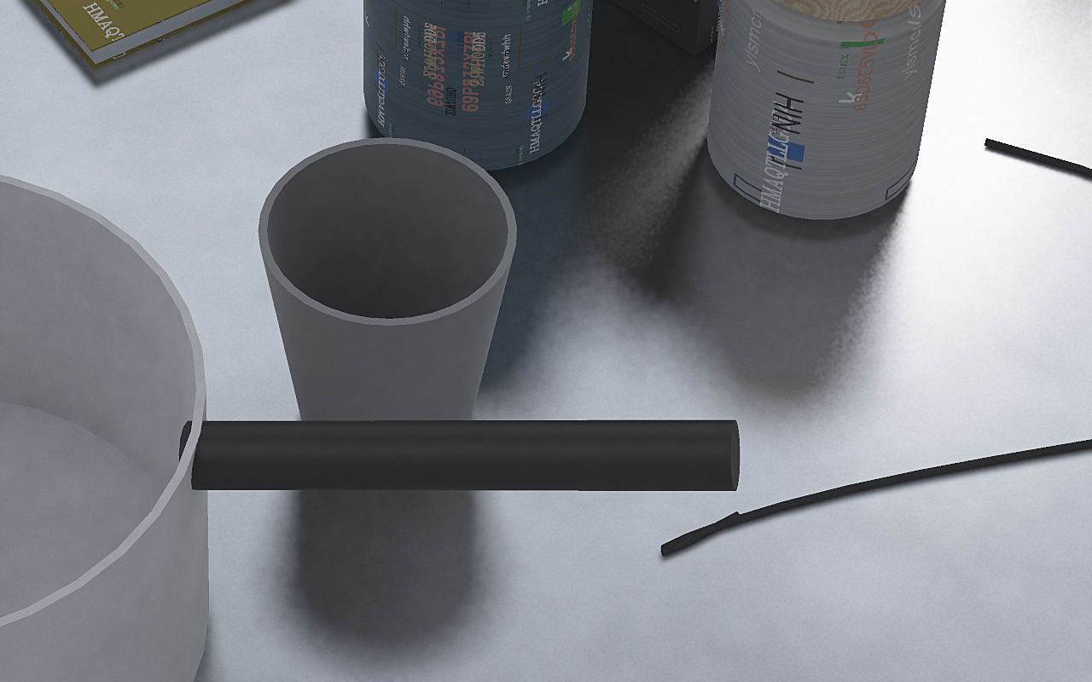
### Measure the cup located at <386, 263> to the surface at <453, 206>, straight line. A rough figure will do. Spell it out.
Forty millimetres

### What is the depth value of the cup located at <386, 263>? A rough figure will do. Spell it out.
One thousand one hundred seventy-nine millimetres

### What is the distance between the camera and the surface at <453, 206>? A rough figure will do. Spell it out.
One thousand one hundred fifty-four millimetres

